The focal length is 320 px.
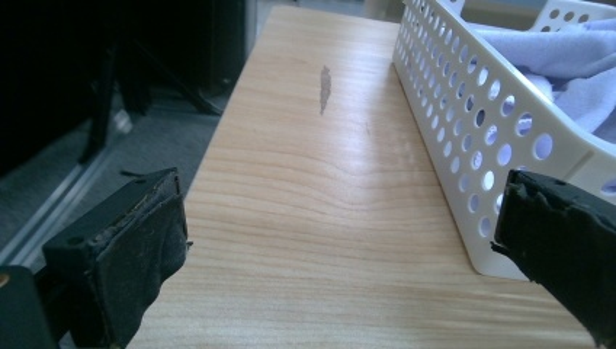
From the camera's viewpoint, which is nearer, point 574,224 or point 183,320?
point 574,224

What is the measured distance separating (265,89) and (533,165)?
0.661 ft

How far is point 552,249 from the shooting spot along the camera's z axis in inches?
2.84

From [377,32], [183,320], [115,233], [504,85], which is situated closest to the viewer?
[115,233]

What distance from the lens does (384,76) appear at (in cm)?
31.3

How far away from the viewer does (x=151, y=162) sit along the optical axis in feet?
3.679

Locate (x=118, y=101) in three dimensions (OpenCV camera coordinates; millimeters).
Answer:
(-786, -305, 1298)

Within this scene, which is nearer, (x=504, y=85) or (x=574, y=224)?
(x=574, y=224)

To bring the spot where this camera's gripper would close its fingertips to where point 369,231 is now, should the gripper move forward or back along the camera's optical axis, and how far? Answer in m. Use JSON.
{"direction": "forward", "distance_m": 0.047}

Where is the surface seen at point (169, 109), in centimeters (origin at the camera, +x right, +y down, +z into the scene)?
(-60.5, -28.3, 137.0)

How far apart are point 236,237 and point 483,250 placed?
0.377ft

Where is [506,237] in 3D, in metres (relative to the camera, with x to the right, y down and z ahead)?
(0.054, 0.017, 0.085)

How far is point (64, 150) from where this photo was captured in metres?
1.096

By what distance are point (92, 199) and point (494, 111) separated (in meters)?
1.116

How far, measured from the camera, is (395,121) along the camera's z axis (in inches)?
9.80

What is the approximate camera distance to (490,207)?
13.5 centimetres

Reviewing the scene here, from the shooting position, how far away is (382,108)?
262 millimetres

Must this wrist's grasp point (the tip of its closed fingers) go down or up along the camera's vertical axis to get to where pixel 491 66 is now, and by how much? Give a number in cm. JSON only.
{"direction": "up", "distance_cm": 5.9}

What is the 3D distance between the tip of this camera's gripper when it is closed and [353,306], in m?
0.050

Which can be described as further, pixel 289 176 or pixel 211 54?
pixel 211 54

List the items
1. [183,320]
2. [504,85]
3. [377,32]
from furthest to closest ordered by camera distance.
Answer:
[377,32], [504,85], [183,320]

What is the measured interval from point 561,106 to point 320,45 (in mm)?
233

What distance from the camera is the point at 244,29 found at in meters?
1.464

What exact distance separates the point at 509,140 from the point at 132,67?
1388mm

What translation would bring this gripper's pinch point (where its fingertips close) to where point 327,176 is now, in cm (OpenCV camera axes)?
(0.2, -0.6, 7.4)

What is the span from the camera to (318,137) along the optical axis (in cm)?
21.7
